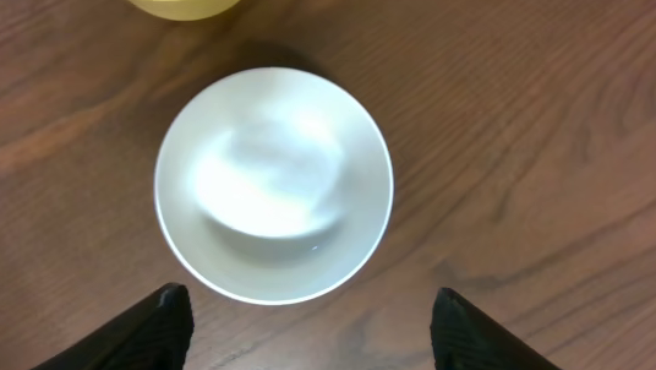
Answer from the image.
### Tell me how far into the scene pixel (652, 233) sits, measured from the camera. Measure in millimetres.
About 274mm

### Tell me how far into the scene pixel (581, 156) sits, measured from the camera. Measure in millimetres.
About 273mm

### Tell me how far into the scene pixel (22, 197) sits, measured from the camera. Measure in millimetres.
About 223mm

